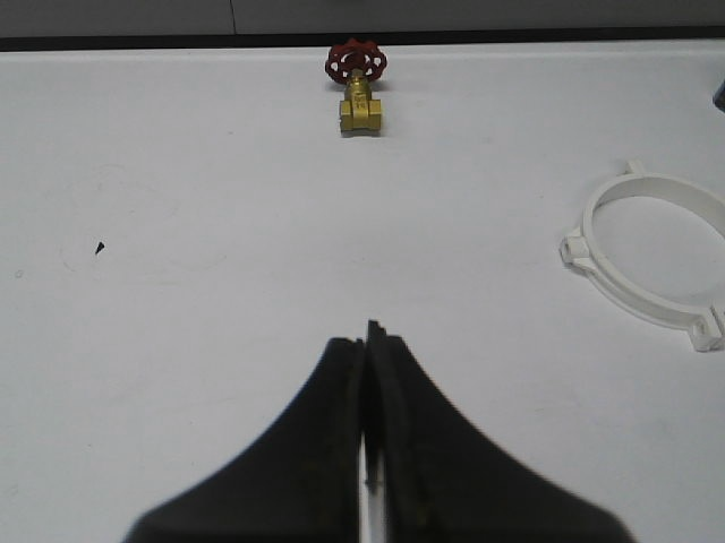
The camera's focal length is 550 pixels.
Q: In this picture, how far from the camera is the surface at (244, 137), in cm? Round it.
A: about 45 cm
Q: Depth to the surface at (402, 75), please. [cm] Round it.
A: about 51 cm
Q: Please verify whether the lens is less than 71 cm from the surface at (313, 196). Write 1 for yes and 0 for no.
A: 1
Q: Which one is closer up, the surface at (470, 108) or the surface at (184, 339)?
A: the surface at (184, 339)
Q: How far away from the viewer does the surface at (316, 415) sit, in cm? Round it.
A: about 9 cm
